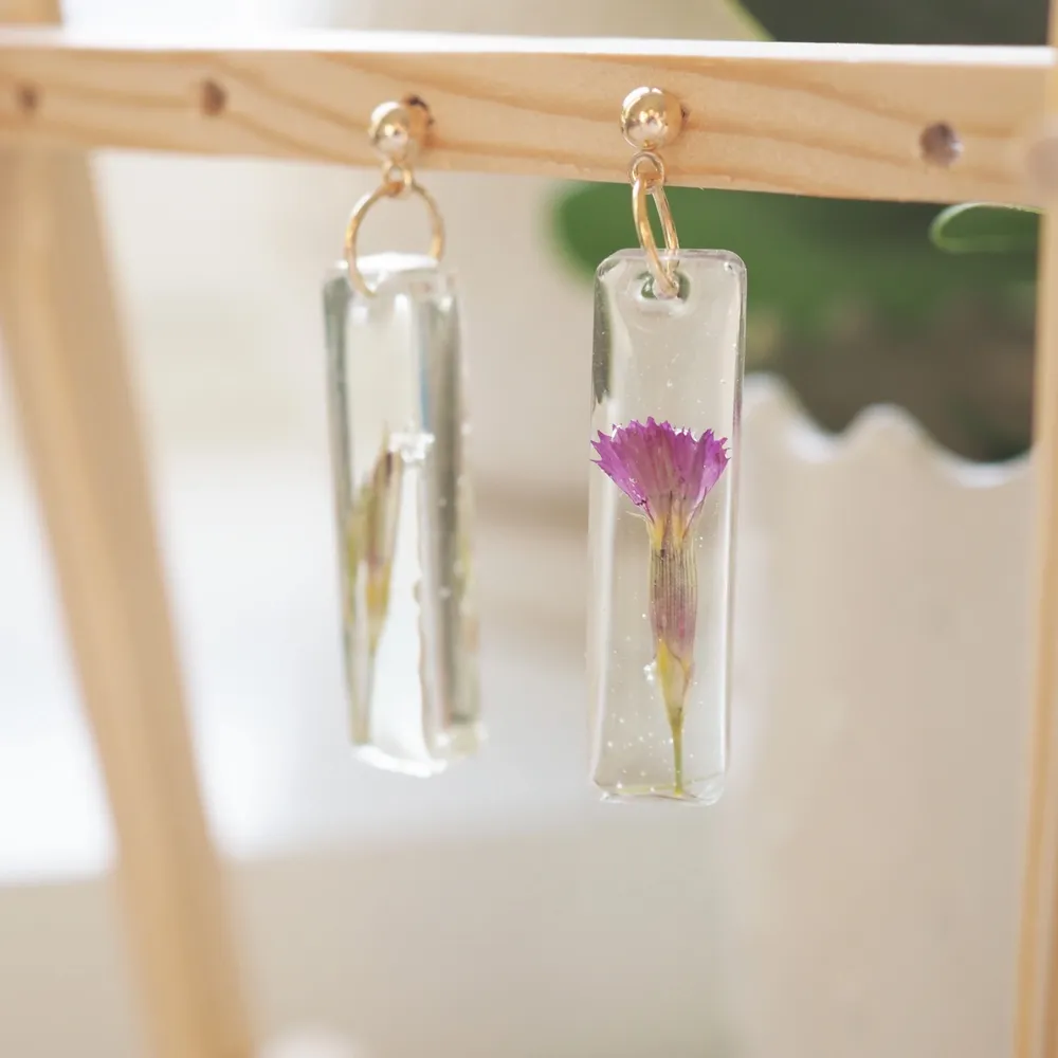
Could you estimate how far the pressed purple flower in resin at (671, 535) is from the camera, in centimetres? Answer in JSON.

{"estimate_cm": 13.3}

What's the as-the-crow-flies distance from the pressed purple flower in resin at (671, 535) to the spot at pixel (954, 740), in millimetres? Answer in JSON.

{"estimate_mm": 53}

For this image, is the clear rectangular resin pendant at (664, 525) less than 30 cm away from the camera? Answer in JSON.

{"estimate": true}

